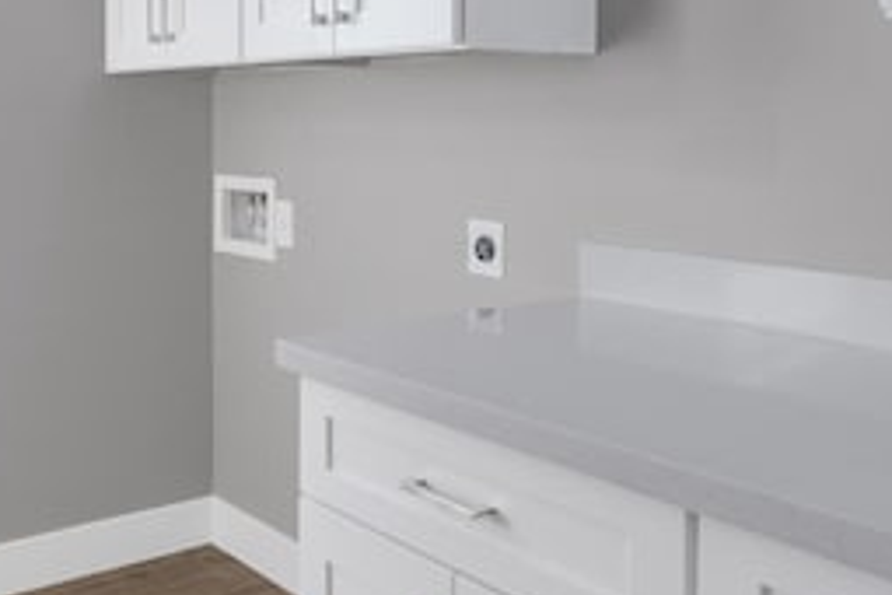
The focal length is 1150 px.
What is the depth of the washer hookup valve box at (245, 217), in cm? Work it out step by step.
Opposite edges: (245, 176), (245, 258)
True size ~ 23.1 cm
Size in the image = 258 - 176 = 82 px
Distance from the camera = focal length * true size / size in the image = 1150 * 23.1 / 82 = 324.0 cm
